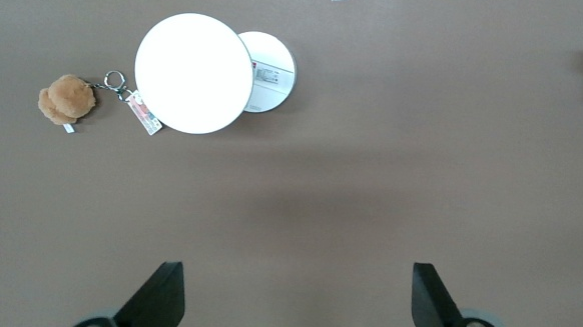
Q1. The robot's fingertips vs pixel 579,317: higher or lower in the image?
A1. higher

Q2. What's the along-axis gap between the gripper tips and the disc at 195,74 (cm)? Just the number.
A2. 21.8

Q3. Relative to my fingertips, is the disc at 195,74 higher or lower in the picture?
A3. higher

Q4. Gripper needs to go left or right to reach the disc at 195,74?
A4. left

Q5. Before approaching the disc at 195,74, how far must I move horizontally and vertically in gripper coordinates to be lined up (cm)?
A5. left 11.3; up 9.3

